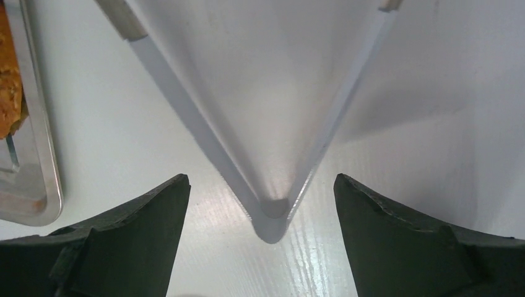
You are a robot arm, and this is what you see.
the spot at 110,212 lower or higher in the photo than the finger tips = lower
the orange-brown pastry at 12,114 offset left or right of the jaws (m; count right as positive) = -0.17
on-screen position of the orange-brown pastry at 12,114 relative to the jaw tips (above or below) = above
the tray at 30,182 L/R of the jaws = left
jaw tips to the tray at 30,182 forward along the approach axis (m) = 0.03
